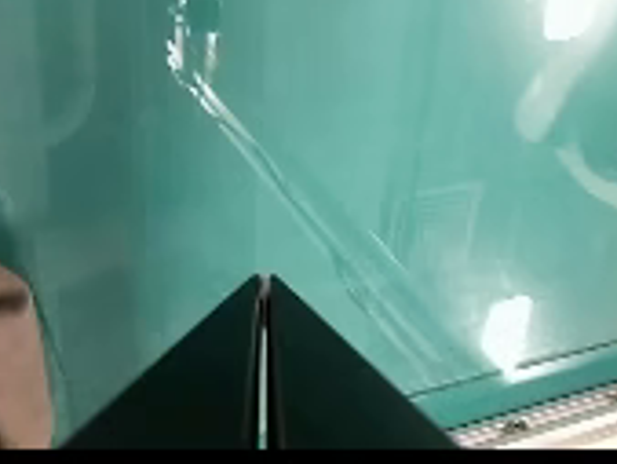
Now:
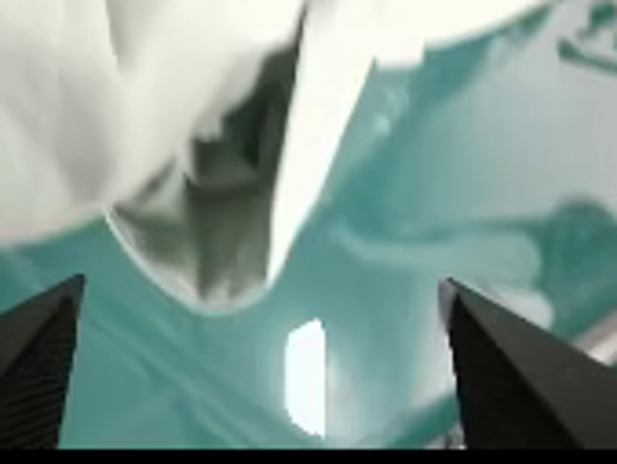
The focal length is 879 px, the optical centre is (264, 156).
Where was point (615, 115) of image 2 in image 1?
out of view
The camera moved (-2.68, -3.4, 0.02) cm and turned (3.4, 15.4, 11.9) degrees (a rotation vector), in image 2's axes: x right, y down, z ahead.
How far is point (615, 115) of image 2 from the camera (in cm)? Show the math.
Same point in image 1: out of view, so can't triangulate
Depth by eye ≈ 49.4 cm
